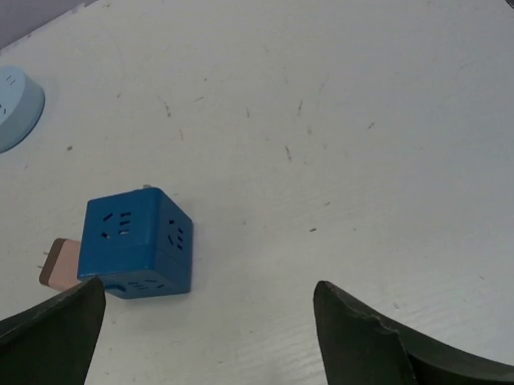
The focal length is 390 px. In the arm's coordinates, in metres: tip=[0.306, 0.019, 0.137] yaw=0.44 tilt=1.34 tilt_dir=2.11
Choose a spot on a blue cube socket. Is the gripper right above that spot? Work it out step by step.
Blue cube socket: at (138, 246)
Going straight down, the gripper lands at: (283, 347)
Offset right in the picture ≈ -0.076 m
Offset up in the picture ≈ 0.055 m
Picture right, in the arm's axes = (cos(yaw), sin(yaw)) = (cos(0.44), sin(0.44)) = (0.905, 0.426)
Picture up, in the arm's axes = (-sin(yaw), cos(yaw)) = (-0.426, 0.905)
Move = offset right · picture right + offset up · picture up = -0.076 · (0.905, 0.426) + 0.055 · (-0.426, 0.905) = (-0.092, 0.017) m
Goal = tip + move = (0.306, 0.019) + (-0.092, 0.017) = (0.214, 0.036) m
Length of the move = √((-0.092)² + 0.017²) = 0.094 m
Lined up (within 0.02 m)? 0.094 ≥ 0.02, so no
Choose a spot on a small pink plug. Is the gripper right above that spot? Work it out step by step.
Small pink plug: at (59, 263)
Going straight down, the gripper lands at: (283, 347)
Offset right in the picture ≈ -0.169 m
Offset up in the picture ≈ 0.068 m
Picture right, in the arm's axes = (cos(yaw), sin(yaw)) = (cos(0.44), sin(0.44)) = (0.905, 0.426)
Picture up, in the arm's axes = (-sin(yaw), cos(yaw)) = (-0.426, 0.905)
Move = offset right · picture right + offset up · picture up = -0.169 · (0.905, 0.426) + 0.068 · (-0.426, 0.905) = (-0.182, -0.010) m
Goal = tip + move = (0.306, 0.019) + (-0.182, -0.010) = (0.124, 0.009) m
Length of the move = √((-0.182)² + (-0.010)²) = 0.182 m
Lined up (within 0.02 m)? 0.182 ≥ 0.02, so no
